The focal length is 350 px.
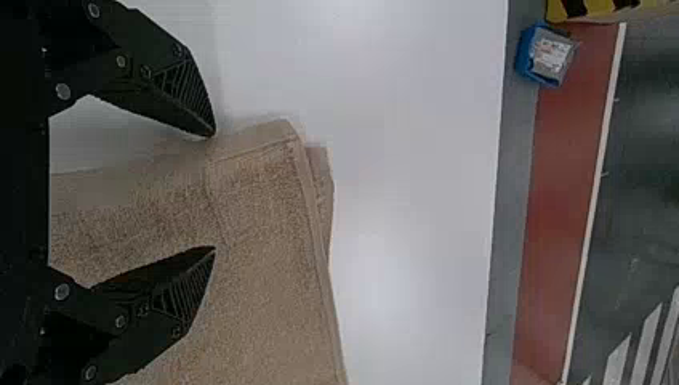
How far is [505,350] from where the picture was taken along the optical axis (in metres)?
2.250

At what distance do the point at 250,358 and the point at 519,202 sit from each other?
2027mm

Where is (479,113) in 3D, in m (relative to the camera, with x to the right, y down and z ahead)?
(0.133, -0.074, 0.328)

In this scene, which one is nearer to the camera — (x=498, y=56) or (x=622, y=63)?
(x=498, y=56)

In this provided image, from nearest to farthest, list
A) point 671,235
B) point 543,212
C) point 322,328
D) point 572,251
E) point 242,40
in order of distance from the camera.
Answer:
1. point 242,40
2. point 322,328
3. point 543,212
4. point 572,251
5. point 671,235

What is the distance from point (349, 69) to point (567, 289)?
300.8 centimetres

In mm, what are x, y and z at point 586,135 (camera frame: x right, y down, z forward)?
(1605, -360, 2231)

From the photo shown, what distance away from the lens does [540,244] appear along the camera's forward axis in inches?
86.61

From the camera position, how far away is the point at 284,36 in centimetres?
21.3

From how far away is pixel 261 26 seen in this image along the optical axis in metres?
0.204

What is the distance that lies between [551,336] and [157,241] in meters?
3.143

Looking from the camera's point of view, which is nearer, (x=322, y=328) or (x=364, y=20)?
(x=364, y=20)

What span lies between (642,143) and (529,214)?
62.15 inches

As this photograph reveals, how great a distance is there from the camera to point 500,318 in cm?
212.2

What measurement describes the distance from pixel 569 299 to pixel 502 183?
1.492 m

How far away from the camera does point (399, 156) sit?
28.6cm

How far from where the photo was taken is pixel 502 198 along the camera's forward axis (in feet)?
6.063

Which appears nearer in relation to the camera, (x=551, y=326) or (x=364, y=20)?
(x=364, y=20)

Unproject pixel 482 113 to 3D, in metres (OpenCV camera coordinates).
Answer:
(0.137, -0.075, 0.331)

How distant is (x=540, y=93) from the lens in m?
1.838

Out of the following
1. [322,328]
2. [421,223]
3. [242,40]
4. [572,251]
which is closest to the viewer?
[242,40]

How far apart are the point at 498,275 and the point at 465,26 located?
6.532ft

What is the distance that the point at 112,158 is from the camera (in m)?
0.179
